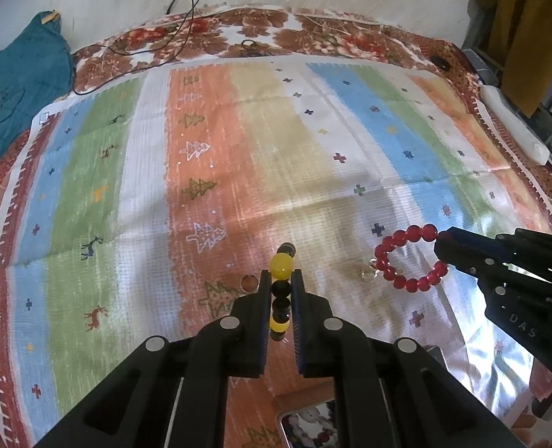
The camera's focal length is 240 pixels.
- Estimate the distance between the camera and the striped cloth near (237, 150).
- 31.3 cm
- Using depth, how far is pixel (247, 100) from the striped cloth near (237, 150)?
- 12.7 cm
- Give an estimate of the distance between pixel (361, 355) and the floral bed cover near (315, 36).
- 79.0 cm
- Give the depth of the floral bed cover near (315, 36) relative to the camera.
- 55.9 cm
